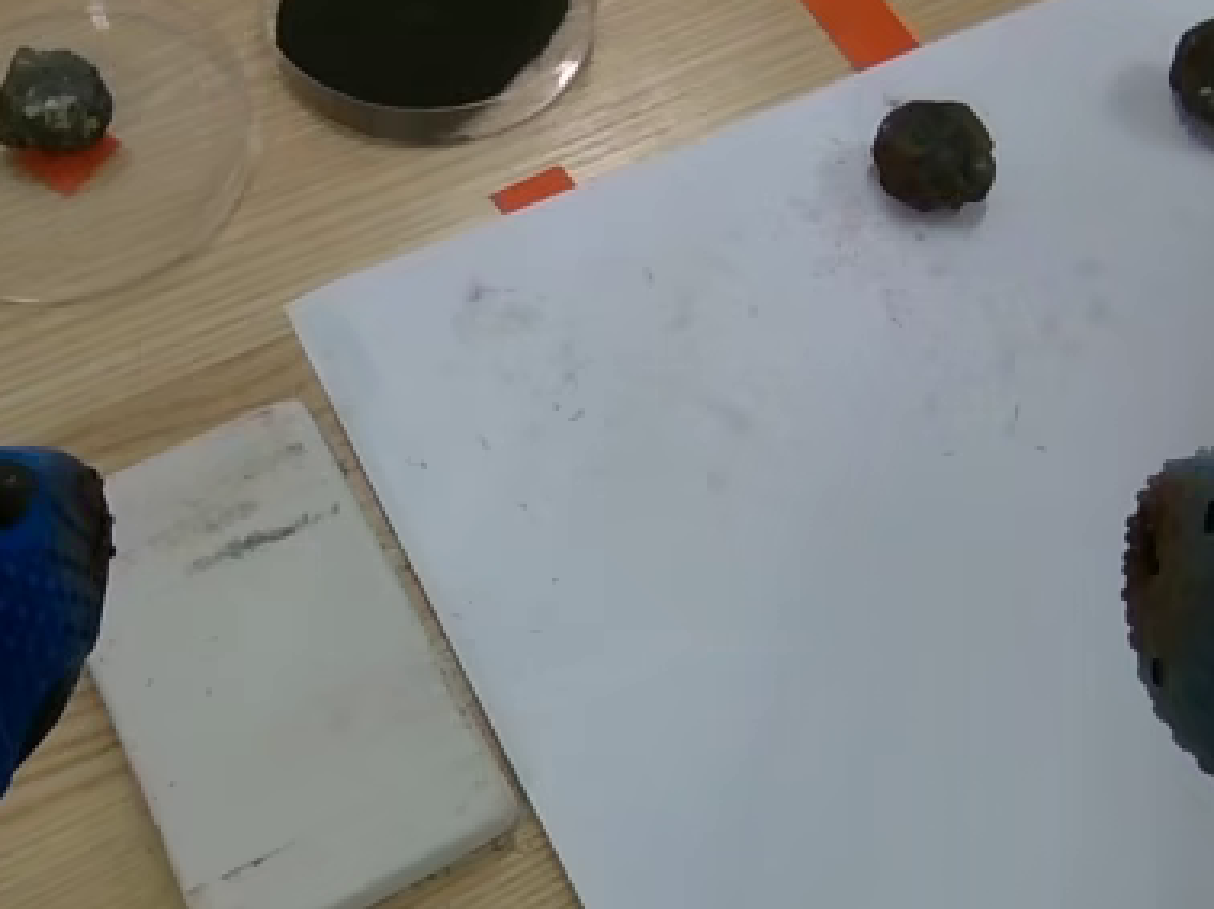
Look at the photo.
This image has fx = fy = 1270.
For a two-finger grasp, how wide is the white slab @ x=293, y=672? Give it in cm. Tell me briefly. Edge to edge, the white slab @ x=293, y=672 spans 6.4 cm.
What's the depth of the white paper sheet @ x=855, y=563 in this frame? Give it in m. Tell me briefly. The camera is separated from the white paper sheet @ x=855, y=563 by 0.271 m.
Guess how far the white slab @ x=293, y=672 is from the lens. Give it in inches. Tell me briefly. From the lens, the white slab @ x=293, y=672 is about 9.9 in away.
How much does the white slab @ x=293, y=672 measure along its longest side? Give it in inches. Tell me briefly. At its longest, the white slab @ x=293, y=672 measures roughly 4.1 in.
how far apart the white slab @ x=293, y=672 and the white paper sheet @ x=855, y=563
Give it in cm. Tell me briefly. As the crow flies, the white slab @ x=293, y=672 to the white paper sheet @ x=855, y=563 is 12.1 cm.
